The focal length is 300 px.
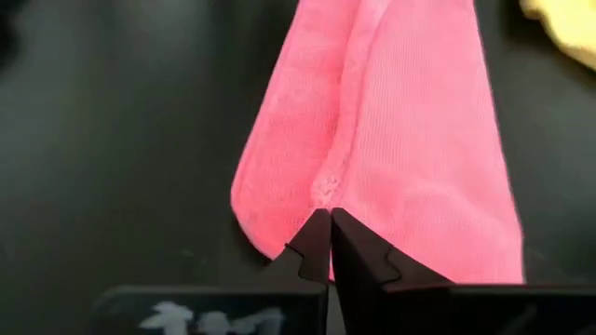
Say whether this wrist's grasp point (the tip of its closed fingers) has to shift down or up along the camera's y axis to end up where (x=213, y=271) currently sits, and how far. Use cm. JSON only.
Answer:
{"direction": "down", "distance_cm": 2.9}

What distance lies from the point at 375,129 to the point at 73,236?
0.159 metres

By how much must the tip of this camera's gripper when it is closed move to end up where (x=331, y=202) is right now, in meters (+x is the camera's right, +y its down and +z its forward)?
(0.005, -0.003, 0.036)

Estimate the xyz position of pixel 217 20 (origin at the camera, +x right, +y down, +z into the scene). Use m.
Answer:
(-0.062, -0.111, 0.225)

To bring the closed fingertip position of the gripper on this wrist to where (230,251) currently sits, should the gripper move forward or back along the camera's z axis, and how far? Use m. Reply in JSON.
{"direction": "forward", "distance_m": 0.037}

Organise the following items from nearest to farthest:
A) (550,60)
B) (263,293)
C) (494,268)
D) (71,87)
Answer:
(263,293), (494,268), (71,87), (550,60)

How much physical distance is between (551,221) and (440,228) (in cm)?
9.0

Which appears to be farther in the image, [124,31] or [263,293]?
[124,31]

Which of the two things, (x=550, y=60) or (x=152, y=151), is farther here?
(x=550, y=60)

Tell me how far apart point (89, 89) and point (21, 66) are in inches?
1.71

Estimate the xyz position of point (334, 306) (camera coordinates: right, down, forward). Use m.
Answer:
(0.016, 0.064, 0.141)

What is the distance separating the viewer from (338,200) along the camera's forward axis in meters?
0.145

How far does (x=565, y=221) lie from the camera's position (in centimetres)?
18.3

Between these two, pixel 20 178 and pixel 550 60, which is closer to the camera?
pixel 20 178

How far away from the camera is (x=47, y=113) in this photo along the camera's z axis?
0.168 m

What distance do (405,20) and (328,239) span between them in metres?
0.203

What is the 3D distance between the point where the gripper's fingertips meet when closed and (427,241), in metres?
0.063

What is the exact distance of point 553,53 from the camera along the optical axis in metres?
0.268

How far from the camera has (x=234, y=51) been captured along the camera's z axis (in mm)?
211

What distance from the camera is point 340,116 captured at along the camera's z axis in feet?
0.561

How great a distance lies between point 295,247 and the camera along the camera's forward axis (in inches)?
2.91

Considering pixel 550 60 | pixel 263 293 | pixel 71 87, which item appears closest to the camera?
pixel 263 293

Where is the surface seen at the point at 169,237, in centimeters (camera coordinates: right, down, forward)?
(-6.3, 3.3, 14.5)

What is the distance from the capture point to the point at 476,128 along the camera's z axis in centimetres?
19.5

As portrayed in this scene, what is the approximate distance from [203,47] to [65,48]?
0.085m

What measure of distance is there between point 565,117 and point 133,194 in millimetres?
301

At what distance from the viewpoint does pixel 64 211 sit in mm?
144
